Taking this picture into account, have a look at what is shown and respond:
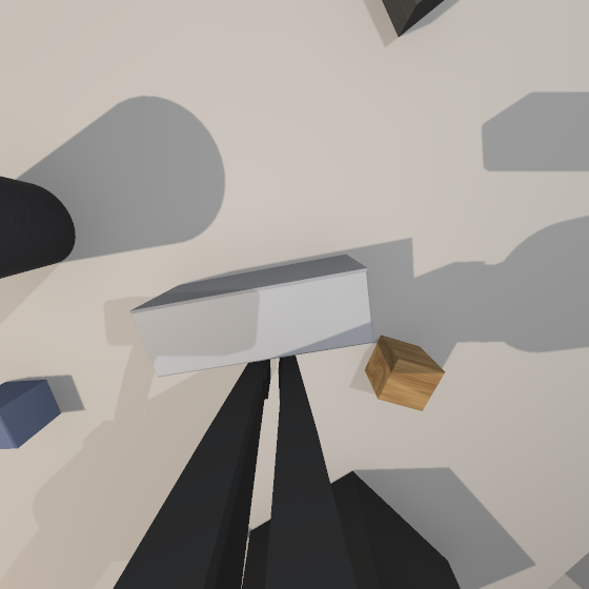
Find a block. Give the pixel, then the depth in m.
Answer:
[258,316], 0.105 m

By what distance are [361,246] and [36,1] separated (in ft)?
0.654

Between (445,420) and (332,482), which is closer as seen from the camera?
(445,420)

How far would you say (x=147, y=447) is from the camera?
0.192 meters

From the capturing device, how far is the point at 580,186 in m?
0.133

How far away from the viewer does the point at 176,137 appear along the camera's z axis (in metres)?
0.128

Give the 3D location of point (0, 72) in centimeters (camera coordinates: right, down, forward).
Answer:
(-15.0, -11.3, 12.0)

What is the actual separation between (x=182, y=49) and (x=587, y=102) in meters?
0.208

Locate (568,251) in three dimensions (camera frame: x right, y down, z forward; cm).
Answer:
(16.7, -2.6, 14.4)

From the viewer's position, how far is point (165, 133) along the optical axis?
5.01 inches

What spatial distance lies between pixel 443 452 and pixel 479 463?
0.033 meters

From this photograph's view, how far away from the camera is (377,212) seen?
0.454 ft

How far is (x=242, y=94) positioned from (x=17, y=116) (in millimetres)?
121

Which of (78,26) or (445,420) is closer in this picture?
(78,26)

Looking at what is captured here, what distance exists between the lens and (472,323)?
158 millimetres

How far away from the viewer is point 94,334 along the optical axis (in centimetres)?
16.3

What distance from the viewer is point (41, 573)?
0.799ft

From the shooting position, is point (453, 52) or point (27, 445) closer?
point (453, 52)
